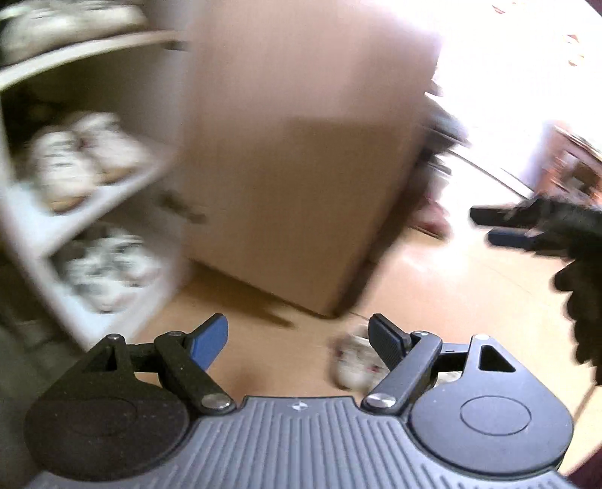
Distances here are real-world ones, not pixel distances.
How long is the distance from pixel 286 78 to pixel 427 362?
30.2cm

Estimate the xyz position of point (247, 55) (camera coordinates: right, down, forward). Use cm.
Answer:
(-5.8, -22.4, 26.2)

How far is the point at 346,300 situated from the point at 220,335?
0.447m

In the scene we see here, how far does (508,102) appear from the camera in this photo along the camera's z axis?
4.986 ft

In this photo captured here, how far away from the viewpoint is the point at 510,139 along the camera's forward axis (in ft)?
5.549

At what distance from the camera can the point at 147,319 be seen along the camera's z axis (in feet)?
1.574

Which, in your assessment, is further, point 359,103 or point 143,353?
point 359,103

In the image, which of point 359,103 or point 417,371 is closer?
point 417,371

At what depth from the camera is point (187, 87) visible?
0.309 m

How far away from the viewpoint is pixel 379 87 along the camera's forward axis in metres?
0.245

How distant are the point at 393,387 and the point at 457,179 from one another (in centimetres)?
184.2

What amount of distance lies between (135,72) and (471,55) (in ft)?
7.566

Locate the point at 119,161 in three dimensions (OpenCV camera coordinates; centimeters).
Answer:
(-22.0, -11.0, 28.1)

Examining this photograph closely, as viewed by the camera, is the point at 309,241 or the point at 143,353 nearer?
the point at 143,353

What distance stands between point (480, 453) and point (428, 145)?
322 mm

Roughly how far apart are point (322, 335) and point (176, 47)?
577mm

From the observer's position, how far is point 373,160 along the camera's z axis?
0.300m

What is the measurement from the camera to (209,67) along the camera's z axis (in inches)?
11.11

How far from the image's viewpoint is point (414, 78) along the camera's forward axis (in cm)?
22.6

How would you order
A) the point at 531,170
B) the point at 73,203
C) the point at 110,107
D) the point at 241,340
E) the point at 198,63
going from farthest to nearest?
the point at 531,170, the point at 241,340, the point at 110,107, the point at 198,63, the point at 73,203

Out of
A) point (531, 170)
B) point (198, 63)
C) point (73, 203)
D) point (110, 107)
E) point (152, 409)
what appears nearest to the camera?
point (152, 409)

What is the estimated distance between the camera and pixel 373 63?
0.230 metres

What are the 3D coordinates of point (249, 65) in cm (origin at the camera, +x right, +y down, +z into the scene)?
(-5.6, -21.4, 27.0)
